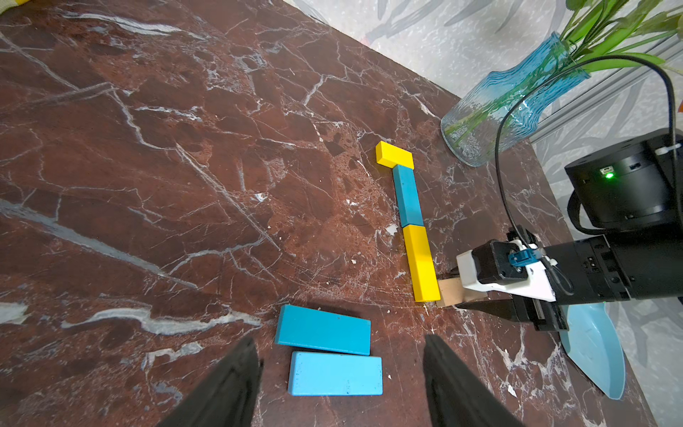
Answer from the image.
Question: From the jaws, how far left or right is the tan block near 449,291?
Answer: 13.8 centimetres to the right, roughly.

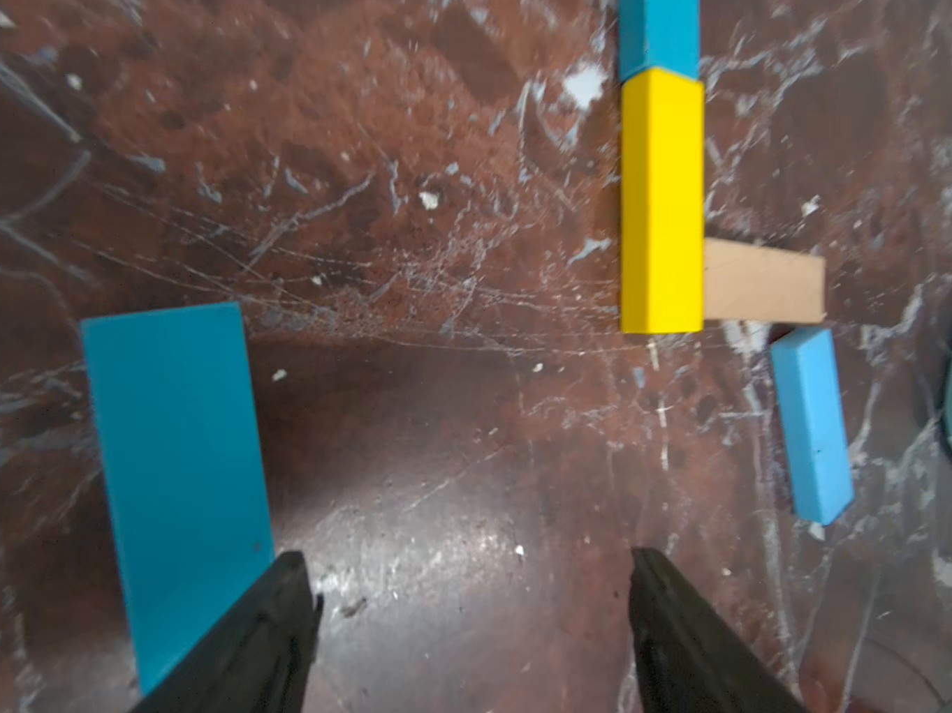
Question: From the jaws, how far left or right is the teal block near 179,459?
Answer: 6.3 centimetres to the left, roughly.

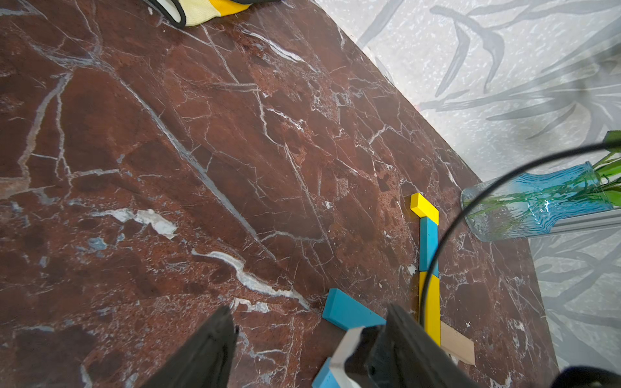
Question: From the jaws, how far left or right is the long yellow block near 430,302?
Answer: 17.6 centimetres to the right, roughly.

